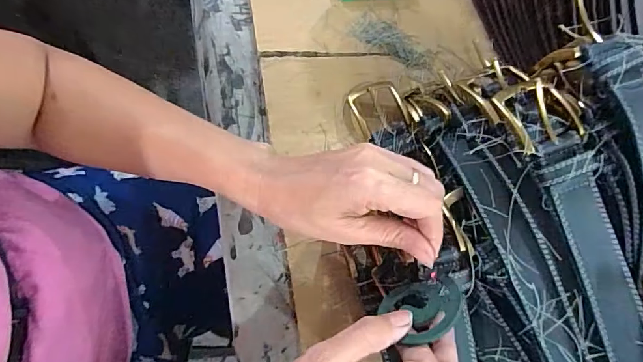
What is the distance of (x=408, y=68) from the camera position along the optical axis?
436mm

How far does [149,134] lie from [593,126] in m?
0.31

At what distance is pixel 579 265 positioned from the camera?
0.971ft

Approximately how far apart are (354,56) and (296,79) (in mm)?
67

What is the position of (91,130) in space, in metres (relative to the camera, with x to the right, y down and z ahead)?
(-0.168, -0.037, 0.320)

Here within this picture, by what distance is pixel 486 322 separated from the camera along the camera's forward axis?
1.116 feet

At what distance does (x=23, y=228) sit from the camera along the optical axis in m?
0.34

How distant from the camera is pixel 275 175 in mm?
283

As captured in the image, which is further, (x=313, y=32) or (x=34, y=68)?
(x=313, y=32)

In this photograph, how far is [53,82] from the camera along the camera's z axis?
1.046ft

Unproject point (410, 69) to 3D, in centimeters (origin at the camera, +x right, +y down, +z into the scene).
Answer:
(9.1, -11.5, 43.7)

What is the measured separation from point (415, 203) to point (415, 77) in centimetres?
22.3

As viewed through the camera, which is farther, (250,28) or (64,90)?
(250,28)

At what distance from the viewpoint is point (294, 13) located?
0.43 m

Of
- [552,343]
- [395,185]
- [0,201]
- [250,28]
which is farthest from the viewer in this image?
[250,28]

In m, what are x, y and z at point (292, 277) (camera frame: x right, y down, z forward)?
(-0.023, 0.077, 0.348)

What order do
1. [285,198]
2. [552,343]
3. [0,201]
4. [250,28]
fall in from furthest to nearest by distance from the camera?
1. [250,28]
2. [0,201]
3. [552,343]
4. [285,198]

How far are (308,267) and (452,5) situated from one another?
0.33m

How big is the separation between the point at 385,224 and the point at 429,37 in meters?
0.26

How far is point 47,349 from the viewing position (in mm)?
310

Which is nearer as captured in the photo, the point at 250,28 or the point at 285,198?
the point at 285,198

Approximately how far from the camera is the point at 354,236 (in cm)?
27.5

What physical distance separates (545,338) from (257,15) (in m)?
0.38
